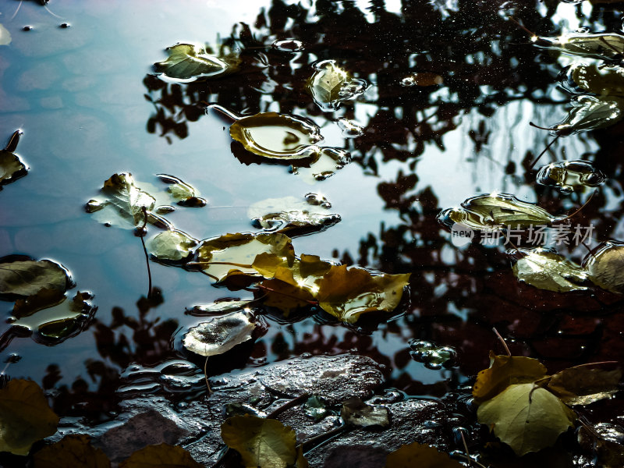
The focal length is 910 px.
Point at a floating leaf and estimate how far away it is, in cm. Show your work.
Position in the image: (495, 214)
Endpoints: (437, 215), (554, 217)
Apparent size = sqrt((554 - 437)**2 + (217 - 215)**2) = 117 px
True size ~ 7.4 cm
Depth = focal length * true size / apparent size = 910 * 7.4 / 117 = 57.6 cm
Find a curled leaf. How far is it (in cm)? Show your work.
Position in the image: (526, 417)
Endpoints: (476, 412), (573, 422)
Apparent size = sqrt((573 - 476)**2 + (422 - 412)**2) = 98 px
True size ~ 4.7 cm
Depth = focal length * true size / apparent size = 910 * 4.7 / 98 = 43.6 cm
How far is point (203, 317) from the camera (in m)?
0.509
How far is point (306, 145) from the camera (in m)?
0.633
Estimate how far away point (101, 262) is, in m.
0.545
